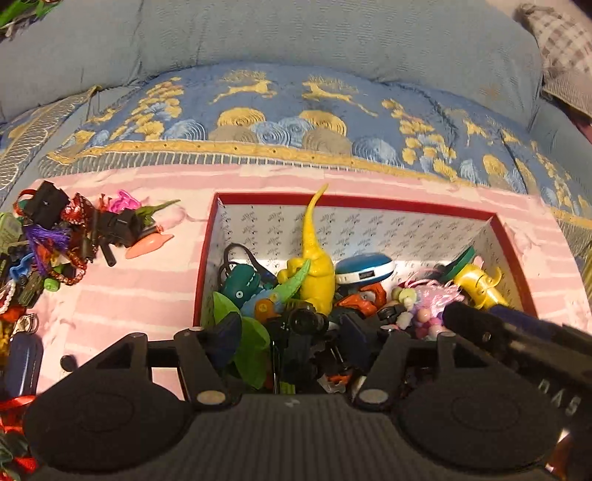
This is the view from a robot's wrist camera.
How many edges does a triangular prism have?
Nine edges
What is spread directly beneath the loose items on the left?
A pink striped cloth
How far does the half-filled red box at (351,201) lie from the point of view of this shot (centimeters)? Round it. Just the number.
24
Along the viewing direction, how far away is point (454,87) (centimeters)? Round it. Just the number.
72
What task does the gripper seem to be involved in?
Sorting or picking up small toys
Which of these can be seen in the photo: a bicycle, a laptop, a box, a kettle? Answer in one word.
Box
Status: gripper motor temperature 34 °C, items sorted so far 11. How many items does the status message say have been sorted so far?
The status message says 11 items have been sorted so far.
